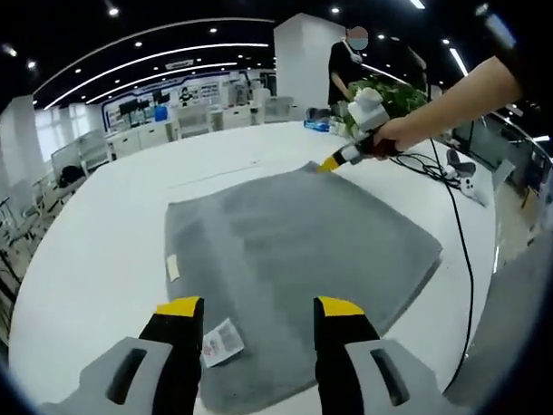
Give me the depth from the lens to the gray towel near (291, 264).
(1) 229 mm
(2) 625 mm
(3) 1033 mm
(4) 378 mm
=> 1
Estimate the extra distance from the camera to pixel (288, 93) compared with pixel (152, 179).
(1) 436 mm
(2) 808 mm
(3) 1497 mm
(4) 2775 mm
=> 4
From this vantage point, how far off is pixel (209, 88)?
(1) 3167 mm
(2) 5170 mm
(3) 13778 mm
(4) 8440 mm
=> 2
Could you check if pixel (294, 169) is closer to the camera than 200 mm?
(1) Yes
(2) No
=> 2
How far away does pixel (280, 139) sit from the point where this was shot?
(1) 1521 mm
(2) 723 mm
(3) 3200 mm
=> 2
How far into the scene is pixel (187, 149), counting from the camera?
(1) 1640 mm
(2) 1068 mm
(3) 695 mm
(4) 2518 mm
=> 3
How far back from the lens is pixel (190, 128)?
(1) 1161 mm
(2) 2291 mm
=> 2
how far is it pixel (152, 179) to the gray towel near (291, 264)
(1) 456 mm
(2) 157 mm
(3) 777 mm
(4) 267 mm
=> 1
